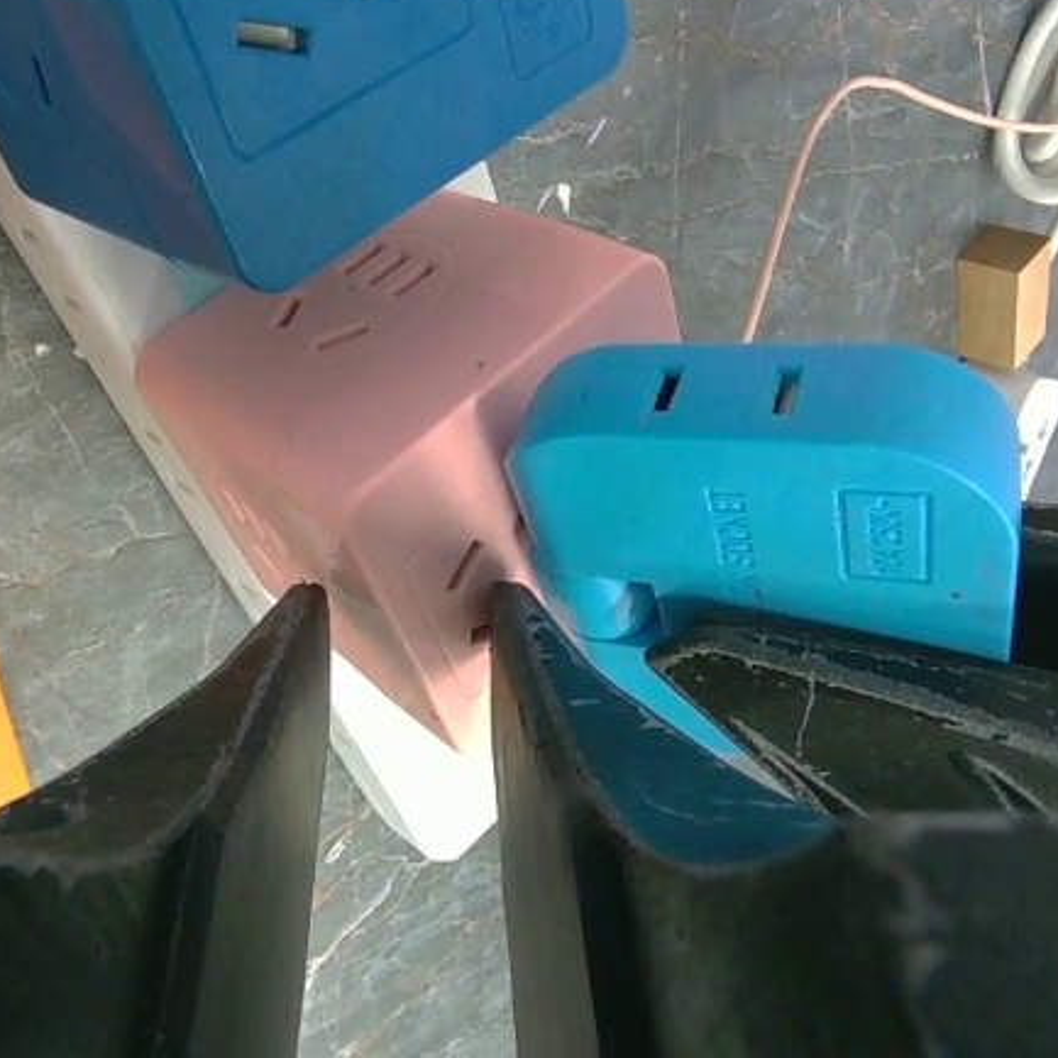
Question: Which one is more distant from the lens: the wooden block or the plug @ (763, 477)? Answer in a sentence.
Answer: When the wooden block and the plug @ (763, 477) are compared by camera distance, the farther is the wooden block.

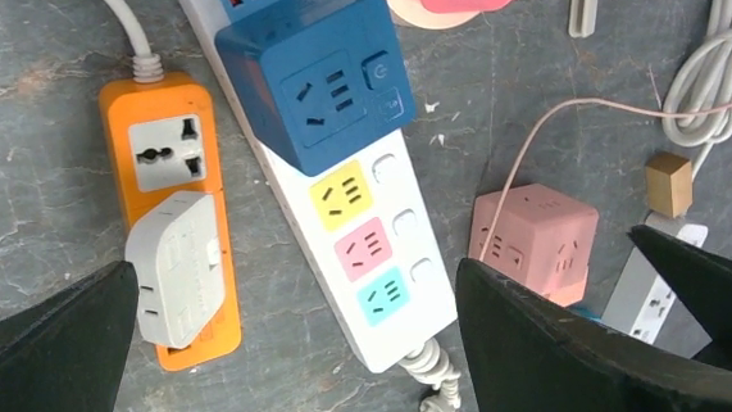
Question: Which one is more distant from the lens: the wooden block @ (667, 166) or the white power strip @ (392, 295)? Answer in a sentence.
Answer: When the wooden block @ (667, 166) and the white power strip @ (392, 295) are compared by camera distance, the farther is the wooden block.

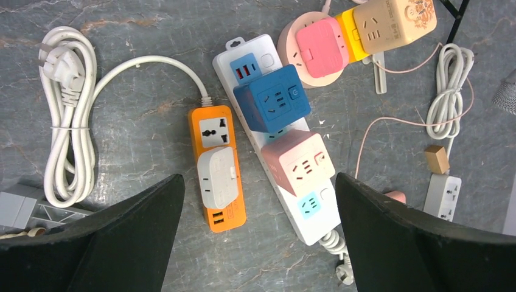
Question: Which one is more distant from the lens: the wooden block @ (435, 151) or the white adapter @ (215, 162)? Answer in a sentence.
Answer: When the wooden block @ (435, 151) and the white adapter @ (215, 162) are compared by camera distance, the farther is the wooden block.

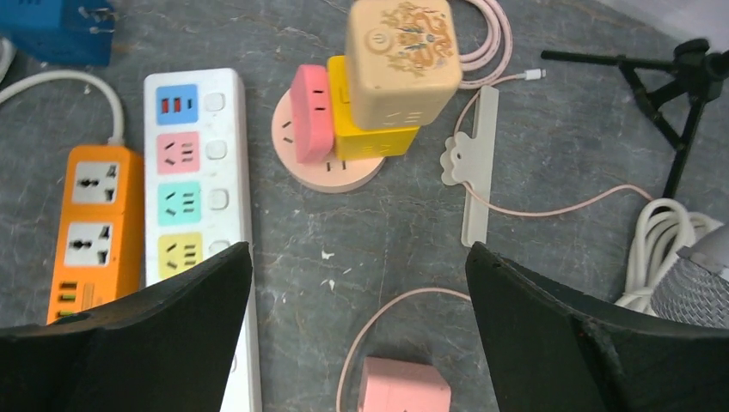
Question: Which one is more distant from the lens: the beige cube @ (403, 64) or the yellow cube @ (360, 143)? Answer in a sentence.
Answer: When the beige cube @ (403, 64) and the yellow cube @ (360, 143) are compared by camera distance, the farther is the yellow cube.

